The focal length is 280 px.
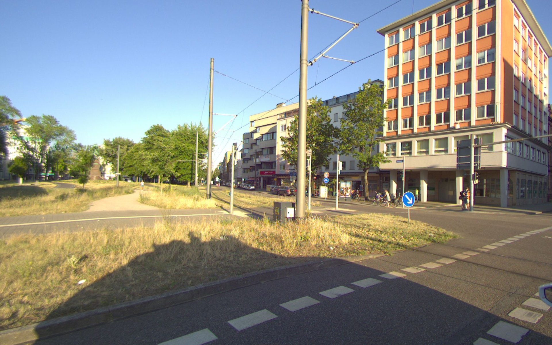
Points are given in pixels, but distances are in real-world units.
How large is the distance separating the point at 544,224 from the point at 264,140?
71.5m

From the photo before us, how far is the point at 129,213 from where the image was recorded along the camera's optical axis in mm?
10327

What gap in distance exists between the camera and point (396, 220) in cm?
1063

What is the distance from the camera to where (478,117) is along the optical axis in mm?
30245

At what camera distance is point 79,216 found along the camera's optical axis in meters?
9.36

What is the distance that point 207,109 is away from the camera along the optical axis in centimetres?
2346

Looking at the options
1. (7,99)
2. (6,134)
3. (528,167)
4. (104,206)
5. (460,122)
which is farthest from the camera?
(6,134)

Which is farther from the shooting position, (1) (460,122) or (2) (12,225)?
(1) (460,122)

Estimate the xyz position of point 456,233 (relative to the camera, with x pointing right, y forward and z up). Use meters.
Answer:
(5.27, 8.36, -1.66)

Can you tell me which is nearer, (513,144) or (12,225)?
(12,225)

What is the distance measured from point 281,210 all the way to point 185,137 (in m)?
68.2

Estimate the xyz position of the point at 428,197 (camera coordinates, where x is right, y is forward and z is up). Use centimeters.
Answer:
(1989, 3747, -284)

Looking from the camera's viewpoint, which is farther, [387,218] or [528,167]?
[528,167]

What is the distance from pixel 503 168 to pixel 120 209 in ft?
131

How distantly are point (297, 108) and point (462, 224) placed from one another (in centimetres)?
707

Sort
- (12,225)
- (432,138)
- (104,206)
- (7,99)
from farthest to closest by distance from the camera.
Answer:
1. (7,99)
2. (432,138)
3. (104,206)
4. (12,225)

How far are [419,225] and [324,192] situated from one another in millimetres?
34130

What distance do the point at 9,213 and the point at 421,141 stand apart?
122 ft

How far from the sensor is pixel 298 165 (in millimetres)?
9136

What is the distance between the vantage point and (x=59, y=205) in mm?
13121

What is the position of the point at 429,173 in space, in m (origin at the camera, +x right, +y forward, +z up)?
(21.32, 39.97, 0.11)

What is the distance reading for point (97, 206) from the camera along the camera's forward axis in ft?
41.6

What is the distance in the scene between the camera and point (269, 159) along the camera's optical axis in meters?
79.0
